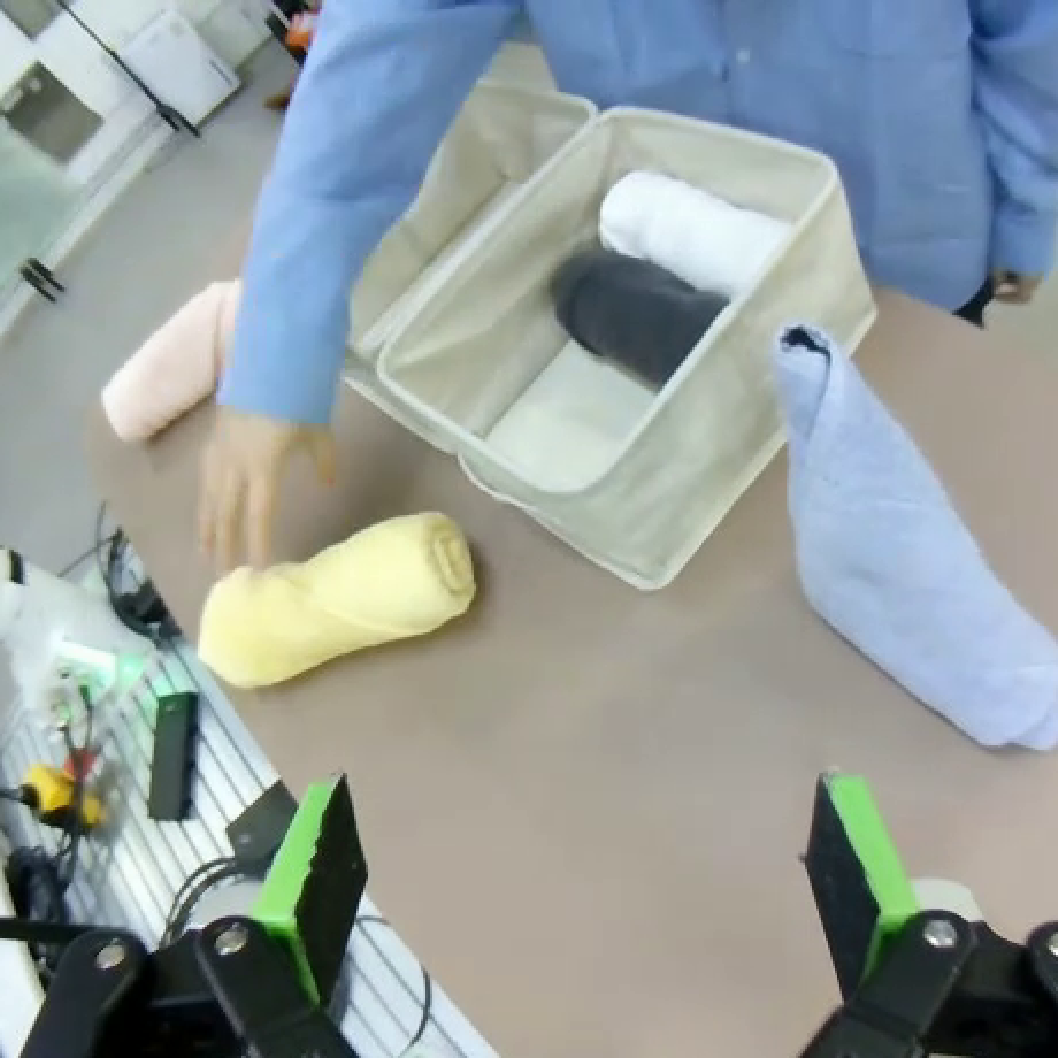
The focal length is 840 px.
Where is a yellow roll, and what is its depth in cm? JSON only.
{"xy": [389, 585], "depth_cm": 56.9}
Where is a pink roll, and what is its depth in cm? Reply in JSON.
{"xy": [169, 373], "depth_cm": 82.8}
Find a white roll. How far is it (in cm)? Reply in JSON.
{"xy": [661, 219], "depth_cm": 58.3}
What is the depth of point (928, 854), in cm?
43.0
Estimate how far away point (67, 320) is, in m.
3.207
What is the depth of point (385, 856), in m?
0.568
